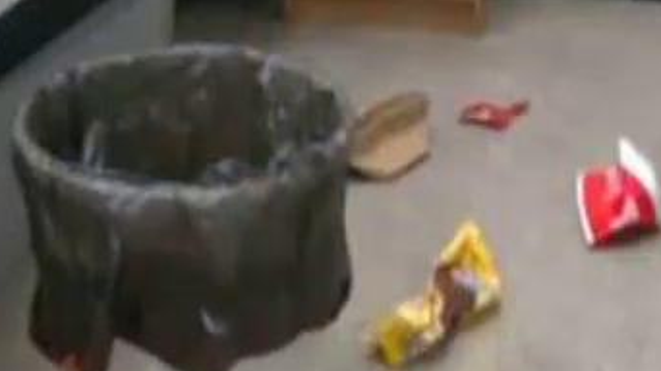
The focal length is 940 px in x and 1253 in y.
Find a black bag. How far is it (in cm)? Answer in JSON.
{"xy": [118, 142], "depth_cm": 77.6}
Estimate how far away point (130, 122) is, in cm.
77.9
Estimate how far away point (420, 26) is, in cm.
179.2
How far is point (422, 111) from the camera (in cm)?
134.6
